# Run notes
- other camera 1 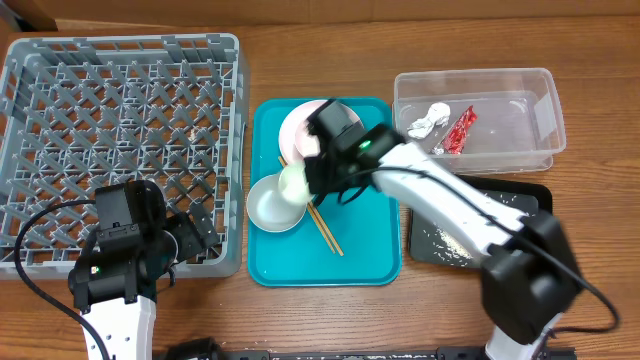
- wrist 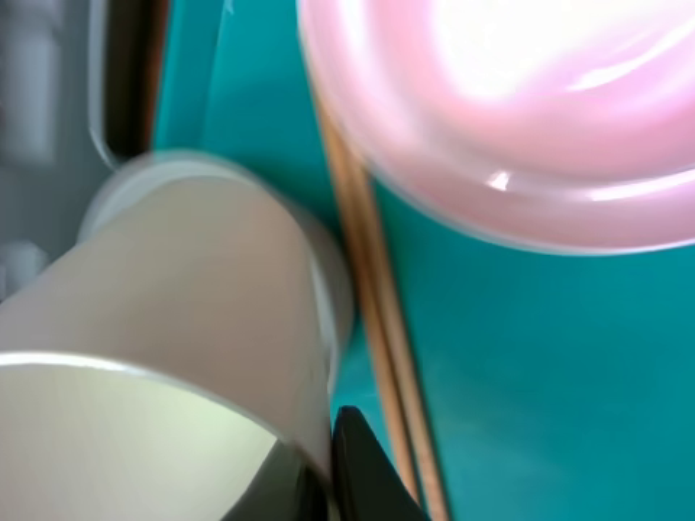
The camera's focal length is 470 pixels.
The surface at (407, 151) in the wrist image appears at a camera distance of 17 centimeters.
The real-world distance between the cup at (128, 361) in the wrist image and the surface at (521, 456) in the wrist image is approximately 18 centimeters.
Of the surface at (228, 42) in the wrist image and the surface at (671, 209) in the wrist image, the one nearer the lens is the surface at (671, 209) in the wrist image.
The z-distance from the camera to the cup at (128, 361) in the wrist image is 6 centimeters.
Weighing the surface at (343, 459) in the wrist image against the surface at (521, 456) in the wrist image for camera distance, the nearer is the surface at (343, 459) in the wrist image.
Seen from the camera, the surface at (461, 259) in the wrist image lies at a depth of 18 centimeters.
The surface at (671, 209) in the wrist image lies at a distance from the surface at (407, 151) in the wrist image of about 8 centimeters.
